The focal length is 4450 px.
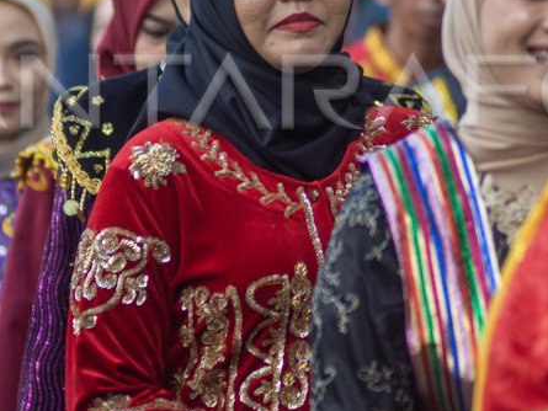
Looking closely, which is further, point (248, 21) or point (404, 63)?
point (404, 63)

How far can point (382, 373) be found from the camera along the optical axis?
20.9 feet

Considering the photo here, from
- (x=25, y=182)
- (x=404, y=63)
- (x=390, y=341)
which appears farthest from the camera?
(x=404, y=63)

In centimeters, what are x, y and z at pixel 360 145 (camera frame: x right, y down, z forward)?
(15, -11, 787)

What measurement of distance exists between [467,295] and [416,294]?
0.24ft

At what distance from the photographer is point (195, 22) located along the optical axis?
7932 millimetres

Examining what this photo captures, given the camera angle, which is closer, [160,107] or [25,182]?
[160,107]

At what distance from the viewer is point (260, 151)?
7.64m

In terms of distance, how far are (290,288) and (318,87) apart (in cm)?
45

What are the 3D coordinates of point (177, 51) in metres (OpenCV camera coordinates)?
(-0.18, -0.29, 8.23)

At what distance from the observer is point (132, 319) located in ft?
24.3

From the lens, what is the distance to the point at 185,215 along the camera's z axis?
747cm

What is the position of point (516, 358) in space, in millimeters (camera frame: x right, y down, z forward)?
(310, 196, 5685)

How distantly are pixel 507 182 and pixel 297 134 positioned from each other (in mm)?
1211

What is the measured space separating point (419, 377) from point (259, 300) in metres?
1.11

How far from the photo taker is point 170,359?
7.59 meters

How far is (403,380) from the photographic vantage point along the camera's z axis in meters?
6.42

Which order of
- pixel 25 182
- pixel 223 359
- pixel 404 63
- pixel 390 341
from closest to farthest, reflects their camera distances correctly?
1. pixel 390 341
2. pixel 223 359
3. pixel 25 182
4. pixel 404 63

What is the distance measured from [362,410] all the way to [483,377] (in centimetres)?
63

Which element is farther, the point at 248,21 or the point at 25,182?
the point at 25,182

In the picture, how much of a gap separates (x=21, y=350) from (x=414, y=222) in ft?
8.97

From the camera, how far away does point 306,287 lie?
24.8 feet

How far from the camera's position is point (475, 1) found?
661 cm
